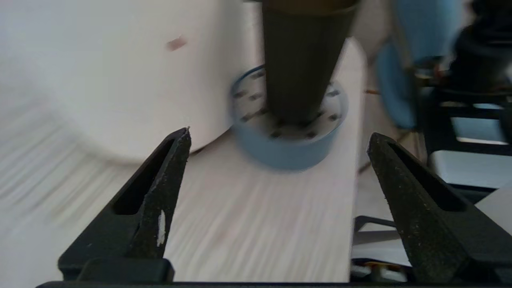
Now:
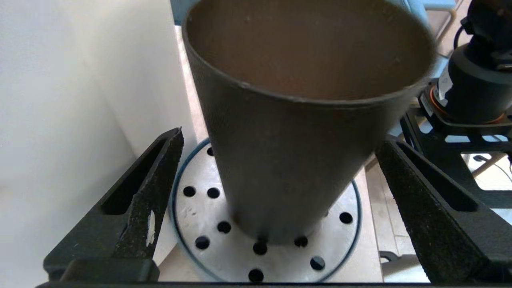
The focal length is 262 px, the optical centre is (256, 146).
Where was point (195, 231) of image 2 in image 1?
[241, 114]
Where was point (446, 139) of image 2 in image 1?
[443, 104]
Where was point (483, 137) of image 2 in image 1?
[477, 104]
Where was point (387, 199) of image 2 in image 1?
hidden
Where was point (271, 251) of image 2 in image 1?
[285, 127]
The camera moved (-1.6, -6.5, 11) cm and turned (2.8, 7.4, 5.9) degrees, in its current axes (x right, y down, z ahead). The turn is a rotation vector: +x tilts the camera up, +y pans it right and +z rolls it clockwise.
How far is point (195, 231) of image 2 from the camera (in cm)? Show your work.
Match in image 1: (241, 114)
Lens distortion: small
With the camera's turn undone = (241, 114) rotated by (-2.8, -7.4, -5.9) degrees = (204, 130)
Parallax in y = 130 - 231 = -101 px
Pixels from centre = 130 - 146 = -16 px
Depth = (focal length * move down - pixels from centre * move ahead) / parallax = (262 * (-6.5) - (-16) * 11) / (-101) = (-1703 - (-176)) / (-101) = -1527 / (-101) = 15.1 cm
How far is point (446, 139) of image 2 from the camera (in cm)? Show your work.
Match in image 1: (443, 104)
Lens distortion: small
With the camera's turn undone = (443, 104) rotated by (-2.8, -7.4, -5.9) degrees = (391, 104)
Parallax in x = 391 - 446 = -55 px
Pixels from centre = 391 - 256 = 135 px
Depth = (focal length * move right - pixels from centre * move ahead) / parallax = (262 * (-1.6) - 135 * 11) / (-55) = (-419.2 - 1485) / (-55) = -1904.2 / (-55) = 34.6 cm
